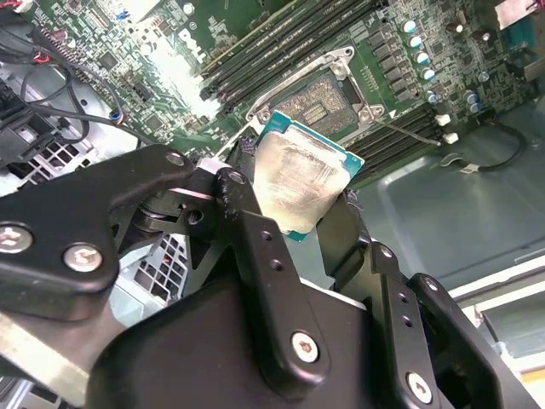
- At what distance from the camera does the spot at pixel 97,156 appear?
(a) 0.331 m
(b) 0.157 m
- a
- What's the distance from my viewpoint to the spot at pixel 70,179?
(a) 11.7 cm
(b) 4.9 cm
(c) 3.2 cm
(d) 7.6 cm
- d
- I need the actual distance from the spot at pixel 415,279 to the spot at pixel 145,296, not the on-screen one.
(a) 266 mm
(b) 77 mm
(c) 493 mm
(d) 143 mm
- a
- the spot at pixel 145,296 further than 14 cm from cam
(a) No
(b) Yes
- b
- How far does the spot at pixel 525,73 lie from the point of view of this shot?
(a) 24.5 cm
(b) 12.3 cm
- a
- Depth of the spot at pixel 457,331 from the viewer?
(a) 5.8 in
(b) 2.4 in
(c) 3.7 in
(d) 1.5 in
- c
